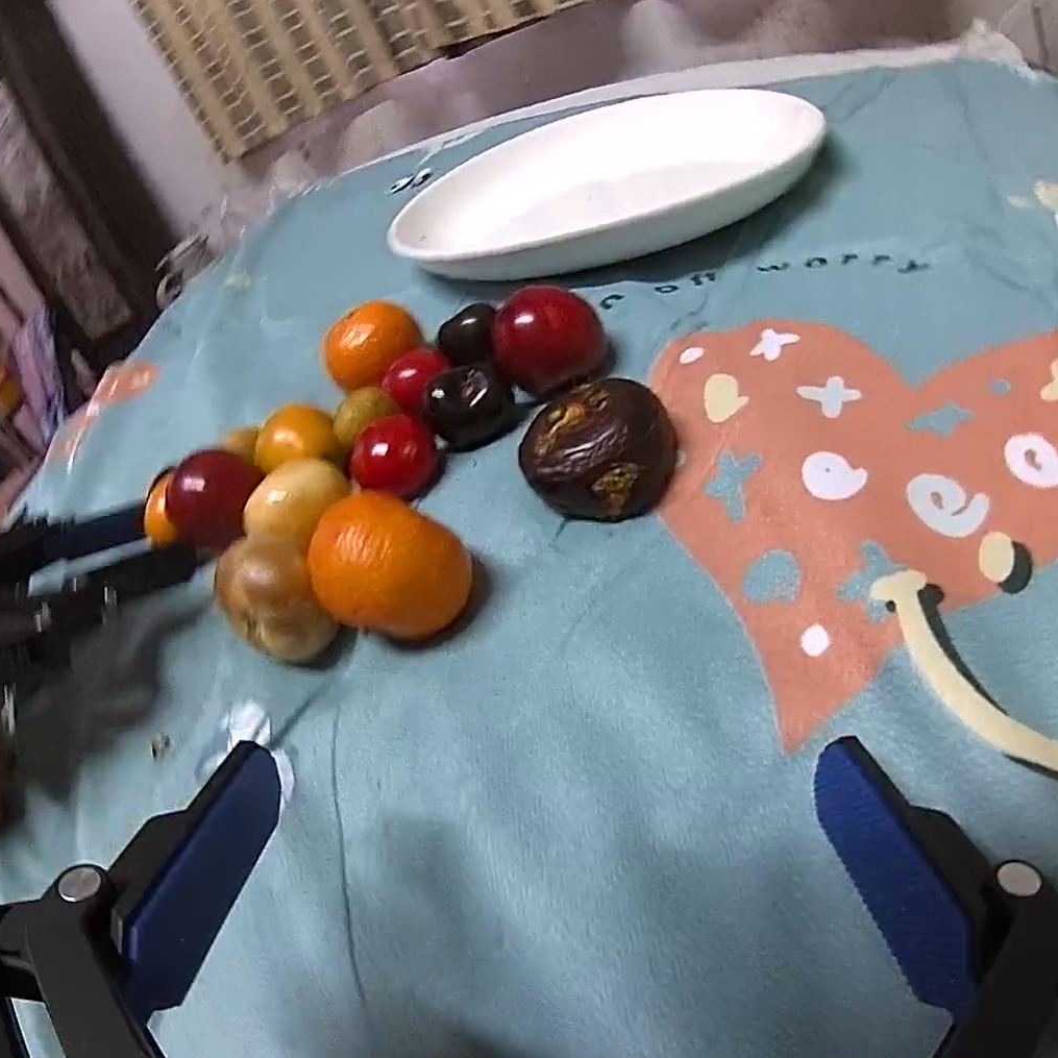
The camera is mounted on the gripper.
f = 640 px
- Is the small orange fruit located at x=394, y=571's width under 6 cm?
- yes
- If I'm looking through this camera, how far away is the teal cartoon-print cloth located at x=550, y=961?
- 10.5 cm
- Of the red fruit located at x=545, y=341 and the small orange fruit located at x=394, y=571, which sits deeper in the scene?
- the red fruit
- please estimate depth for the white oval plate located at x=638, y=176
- 33.3 cm
